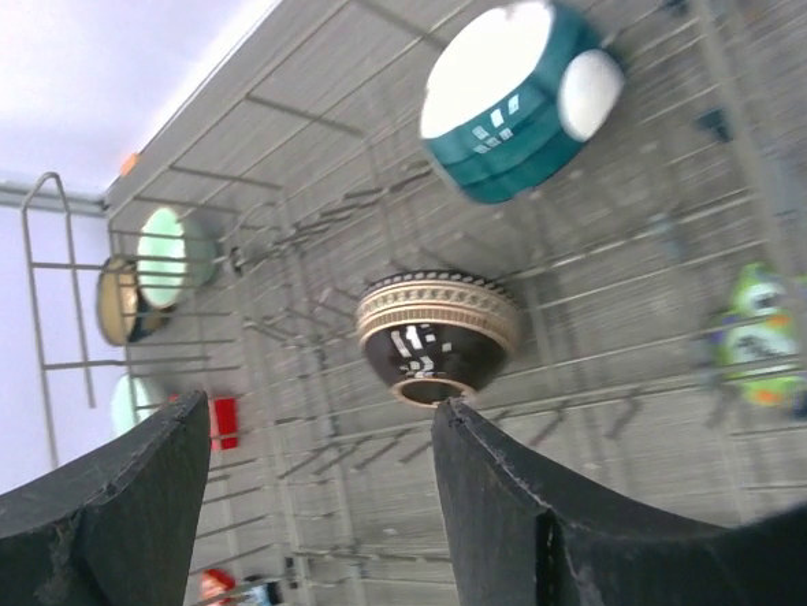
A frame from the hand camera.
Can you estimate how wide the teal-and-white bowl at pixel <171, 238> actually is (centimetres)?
About 10.8 cm.
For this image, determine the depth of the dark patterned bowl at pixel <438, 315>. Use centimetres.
About 35.4 cm.
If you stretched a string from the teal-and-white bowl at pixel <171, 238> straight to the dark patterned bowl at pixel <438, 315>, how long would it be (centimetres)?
About 45.1 cm.
